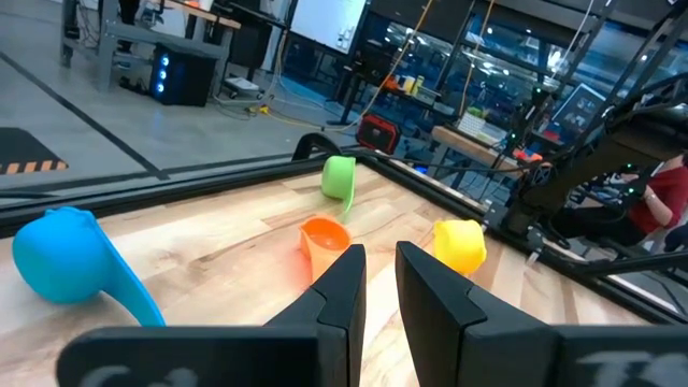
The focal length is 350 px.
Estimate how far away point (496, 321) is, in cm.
5.9
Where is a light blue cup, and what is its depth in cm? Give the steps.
Position in the image: (72, 267)
Endpoints: (56, 302), (121, 256)
Apparent size = sqrt((121 - 56)^2 + (302 - 256)^2) = 80 px
Physical size: about 5.1 cm
Distance = focal length * physical size / apparent size = 350 * 5.1 / 80 = 22.3 cm
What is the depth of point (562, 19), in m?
3.714
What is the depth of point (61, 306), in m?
0.244
